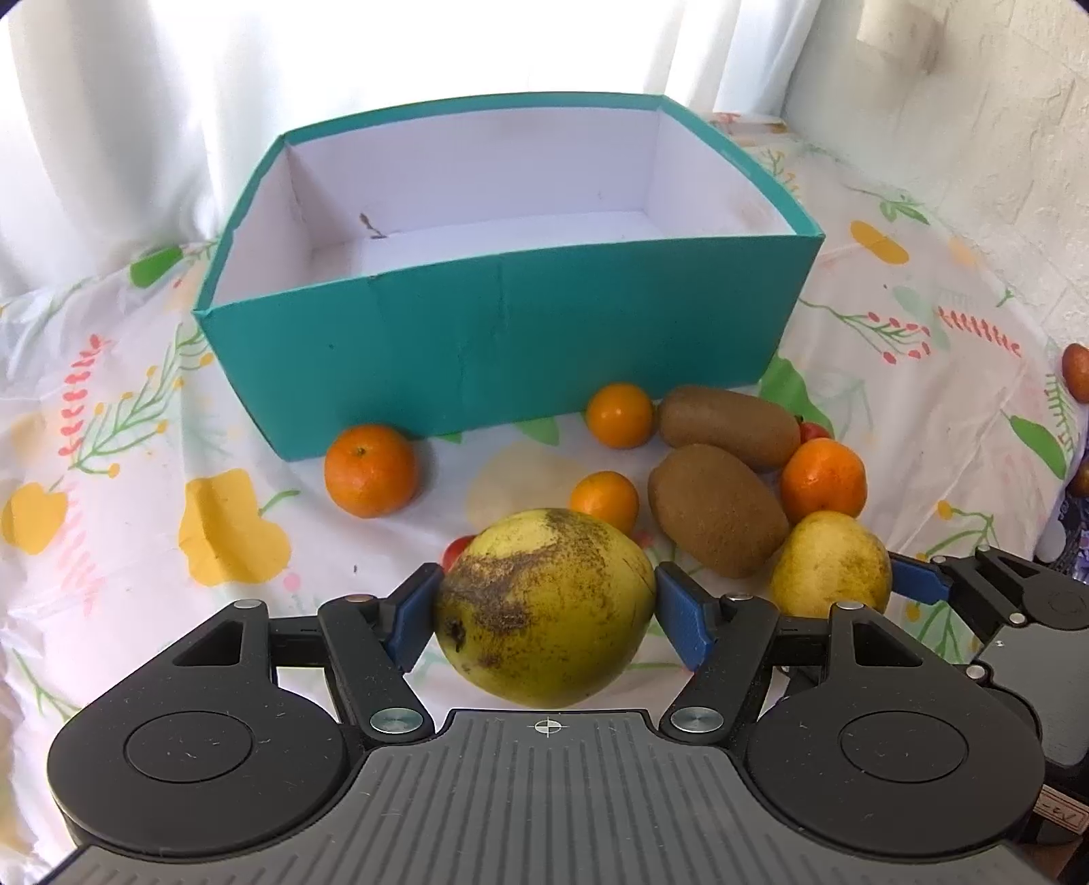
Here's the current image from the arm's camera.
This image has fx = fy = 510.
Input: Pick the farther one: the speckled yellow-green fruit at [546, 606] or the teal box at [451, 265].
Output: The teal box.
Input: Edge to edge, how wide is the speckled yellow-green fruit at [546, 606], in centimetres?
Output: 5.1 cm.
